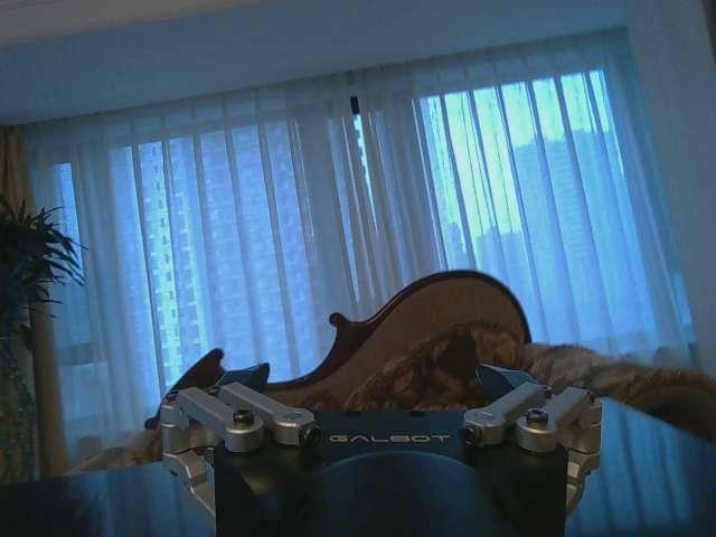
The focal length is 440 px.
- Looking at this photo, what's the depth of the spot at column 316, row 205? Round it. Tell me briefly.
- Maybe 8ft.
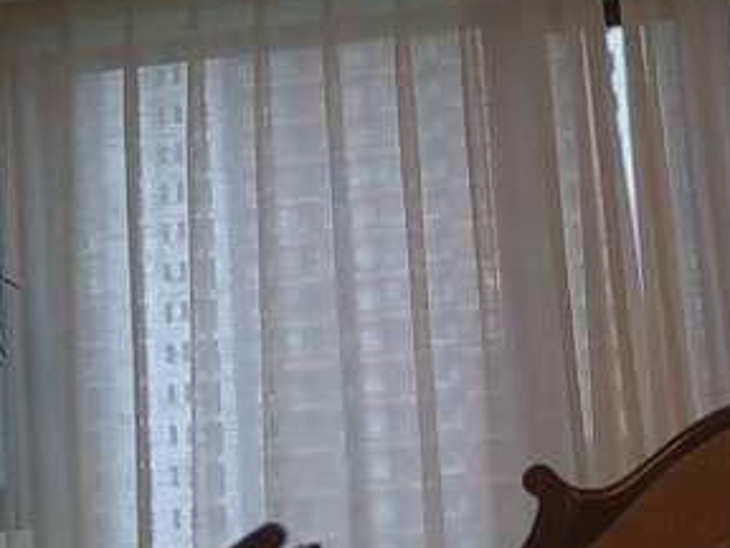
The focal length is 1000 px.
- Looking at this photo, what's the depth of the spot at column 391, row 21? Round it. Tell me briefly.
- Maybe 9ft.
